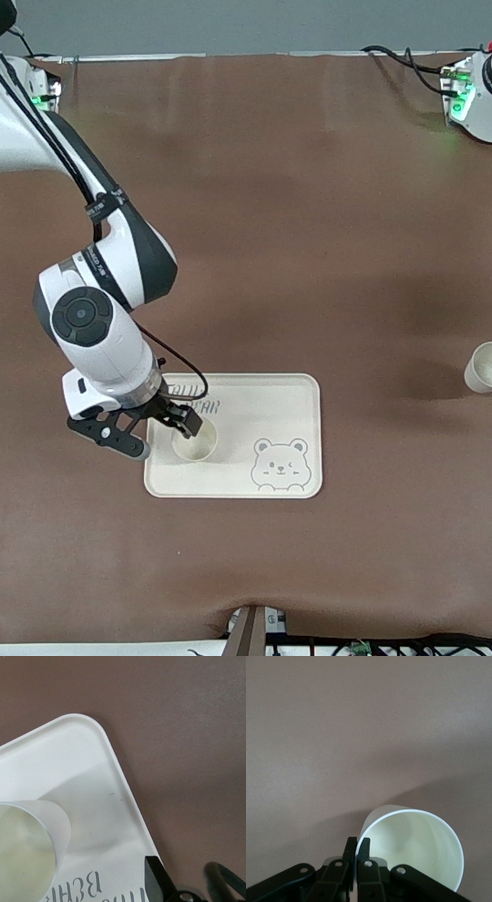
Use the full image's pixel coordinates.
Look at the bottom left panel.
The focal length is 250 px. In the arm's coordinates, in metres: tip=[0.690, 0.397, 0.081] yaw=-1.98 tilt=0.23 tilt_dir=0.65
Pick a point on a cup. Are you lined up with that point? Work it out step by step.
Cup: pixel (13, 855)
Spot straight below the gripper: (91, 830)
Error right in the image ≈ -0.068 m
Error up in the image ≈ -0.019 m
Image right, in the arm's axes = (cos(yaw), sin(yaw)) = (cos(-1.98), sin(-1.98)) = (-0.398, -0.917)
Image up, in the arm's axes = (-sin(yaw), cos(yaw)) = (0.917, -0.398)
Move = error right * image right + error up * image up = -0.068 * (-0.398, -0.917) + (-0.019) * (0.917, -0.398) = (0.010, 0.070) m
Target = tip + move = (0.690, 0.397) + (0.010, 0.070) = (0.700, 0.467) m
Length of the move = sqrt(0.010^2 + 0.070^2) = 0.071 m
Lined up (within 0.02 m)? 0.071 >= 0.02, so no
